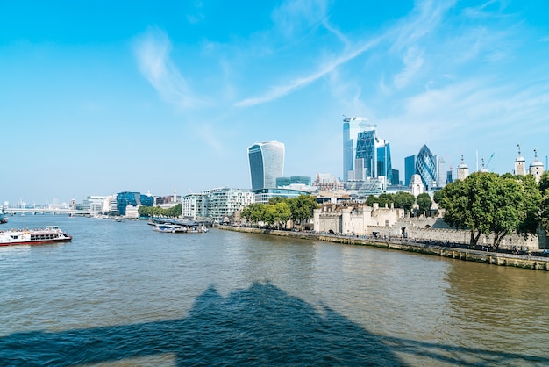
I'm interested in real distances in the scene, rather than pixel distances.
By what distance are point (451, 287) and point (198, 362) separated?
25.8 m

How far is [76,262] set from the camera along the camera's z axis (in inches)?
1868

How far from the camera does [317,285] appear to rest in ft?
111

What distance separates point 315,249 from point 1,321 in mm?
48973

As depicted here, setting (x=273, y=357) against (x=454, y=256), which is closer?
(x=273, y=357)

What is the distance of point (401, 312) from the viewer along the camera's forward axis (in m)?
25.5

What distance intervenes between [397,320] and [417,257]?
1319 inches

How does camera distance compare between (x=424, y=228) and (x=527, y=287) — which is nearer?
(x=527, y=287)

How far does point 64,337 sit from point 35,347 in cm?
149

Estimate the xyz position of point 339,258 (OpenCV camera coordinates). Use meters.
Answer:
(9.71, 11.14, 52.69)

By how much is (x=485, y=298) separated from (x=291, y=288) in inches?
641

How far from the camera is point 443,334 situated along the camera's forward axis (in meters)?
21.5

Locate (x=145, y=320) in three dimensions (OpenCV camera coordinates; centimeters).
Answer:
(-866, 913, 2373)

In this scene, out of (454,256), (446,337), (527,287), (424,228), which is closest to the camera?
(446,337)

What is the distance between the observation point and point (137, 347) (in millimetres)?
19266

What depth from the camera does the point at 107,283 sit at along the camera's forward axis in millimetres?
34469

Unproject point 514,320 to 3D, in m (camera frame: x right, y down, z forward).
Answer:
(16.05, 9.19, 23.73)

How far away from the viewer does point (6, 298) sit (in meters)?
28.5

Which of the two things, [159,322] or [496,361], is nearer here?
[496,361]

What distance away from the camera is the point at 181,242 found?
7944cm

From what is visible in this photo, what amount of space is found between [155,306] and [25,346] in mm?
8593

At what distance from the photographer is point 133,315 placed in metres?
24.7

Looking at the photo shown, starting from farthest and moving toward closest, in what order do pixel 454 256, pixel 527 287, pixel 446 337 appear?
pixel 454 256
pixel 527 287
pixel 446 337
